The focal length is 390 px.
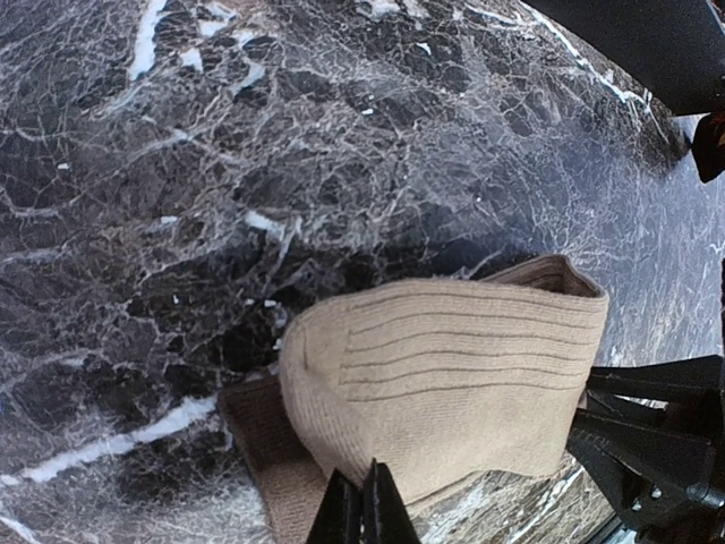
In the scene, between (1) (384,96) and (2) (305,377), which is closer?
(2) (305,377)

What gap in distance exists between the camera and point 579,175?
0.159 meters

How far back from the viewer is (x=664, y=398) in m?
0.119

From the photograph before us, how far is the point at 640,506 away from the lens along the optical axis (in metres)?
0.116

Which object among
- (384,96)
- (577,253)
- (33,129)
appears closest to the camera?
(33,129)

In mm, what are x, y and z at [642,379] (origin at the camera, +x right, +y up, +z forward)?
(120, -44, 126)

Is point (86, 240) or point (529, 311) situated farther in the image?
point (529, 311)

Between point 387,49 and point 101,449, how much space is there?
14.7cm

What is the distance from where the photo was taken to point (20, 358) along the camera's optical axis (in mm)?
74

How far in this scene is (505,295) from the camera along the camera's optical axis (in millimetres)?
114

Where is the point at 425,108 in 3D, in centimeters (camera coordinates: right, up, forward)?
(2.4, 5.4, 11.8)

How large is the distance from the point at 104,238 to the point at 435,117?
10.5 cm

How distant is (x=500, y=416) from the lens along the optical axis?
4.91 inches

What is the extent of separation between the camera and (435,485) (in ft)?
0.417

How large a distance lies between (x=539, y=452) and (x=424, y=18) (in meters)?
0.169

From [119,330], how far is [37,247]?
30 millimetres

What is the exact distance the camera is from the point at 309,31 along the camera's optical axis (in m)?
0.099
